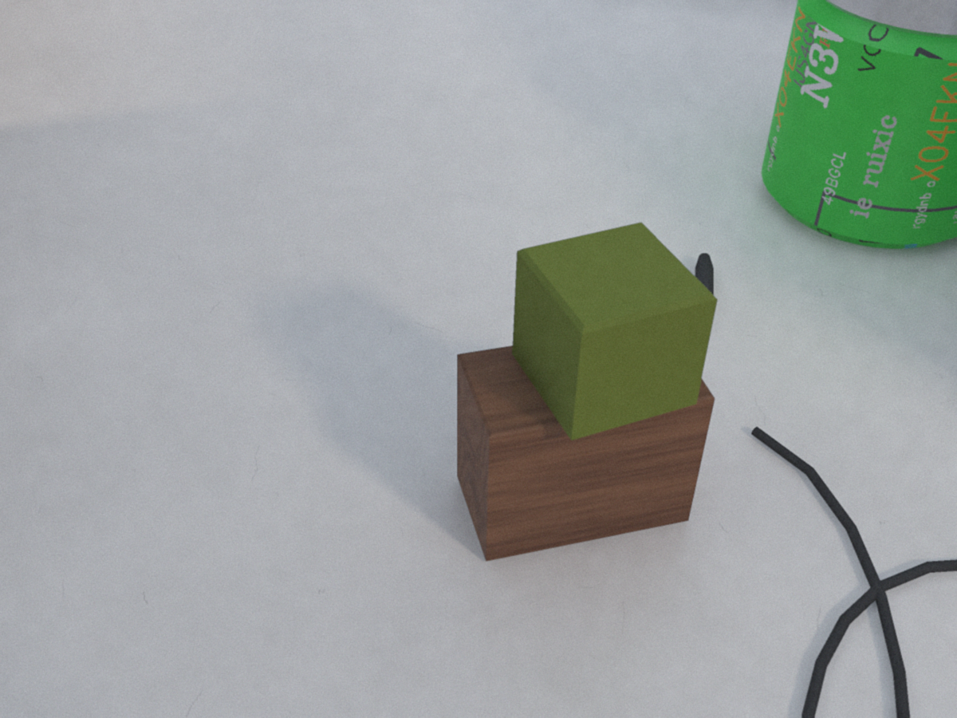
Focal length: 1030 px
[INFO] farther from camera (the spot at (932,202) vs the block located at (610,328)): the spot at (932,202)
[INFO] the spot at (370,478) depth estimate: 29.2 centimeters
[INFO] estimated depth of the spot at (487,398): 24.9 centimeters
[INFO] nearest pick (the spot at (368,270), the spot at (582,403)): the spot at (582,403)
[INFO] spatial distance the block located at (610,328) to the spot at (449,396): 10.8 centimeters
[INFO] distance between the spot at (741,636) and the spot at (370,478): 10.8 centimeters
[INFO] the spot at (449,396) vs the spot at (741,636) farther: the spot at (449,396)
